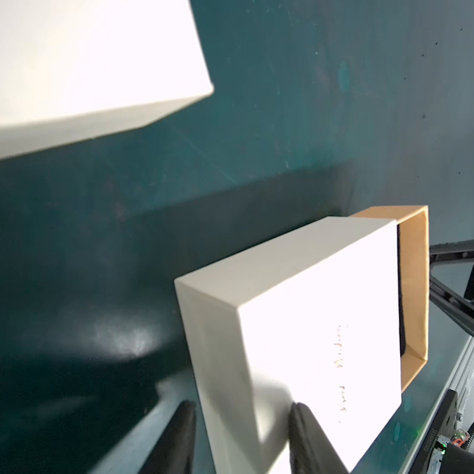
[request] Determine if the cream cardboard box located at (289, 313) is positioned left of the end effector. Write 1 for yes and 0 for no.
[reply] 0
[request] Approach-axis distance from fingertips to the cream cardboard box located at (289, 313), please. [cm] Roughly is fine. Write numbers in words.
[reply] One centimetre.
